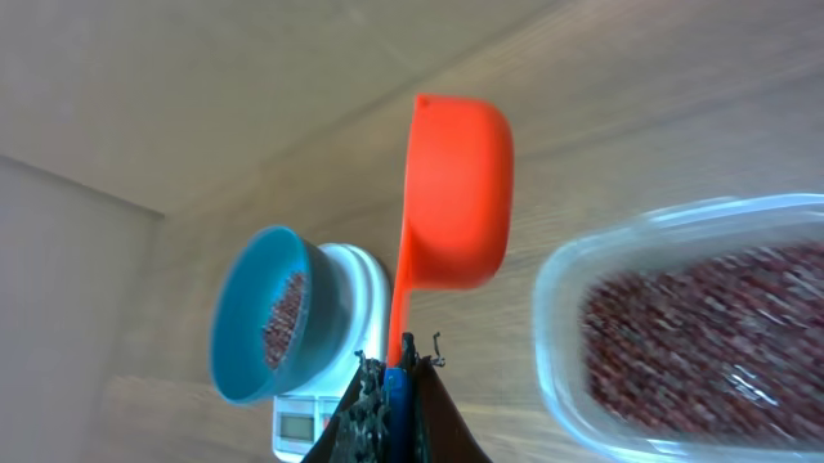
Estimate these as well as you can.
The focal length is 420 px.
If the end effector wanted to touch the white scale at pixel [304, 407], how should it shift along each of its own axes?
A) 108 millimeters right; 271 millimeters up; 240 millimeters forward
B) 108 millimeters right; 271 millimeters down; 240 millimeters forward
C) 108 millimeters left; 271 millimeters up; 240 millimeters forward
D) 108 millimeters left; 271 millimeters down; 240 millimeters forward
D)
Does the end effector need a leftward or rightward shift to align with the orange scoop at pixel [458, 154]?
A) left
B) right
B)
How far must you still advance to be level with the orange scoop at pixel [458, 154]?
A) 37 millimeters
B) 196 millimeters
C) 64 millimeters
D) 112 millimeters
A)
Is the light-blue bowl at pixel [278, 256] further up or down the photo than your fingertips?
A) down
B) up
B)
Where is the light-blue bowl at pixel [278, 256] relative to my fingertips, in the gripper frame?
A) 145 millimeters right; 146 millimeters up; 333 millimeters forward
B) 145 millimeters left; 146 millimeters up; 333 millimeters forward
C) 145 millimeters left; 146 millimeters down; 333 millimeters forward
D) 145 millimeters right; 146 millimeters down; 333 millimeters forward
C)
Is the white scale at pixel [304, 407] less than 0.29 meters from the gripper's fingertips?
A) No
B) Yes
A)
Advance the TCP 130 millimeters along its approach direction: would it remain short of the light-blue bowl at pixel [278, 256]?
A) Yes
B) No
A)
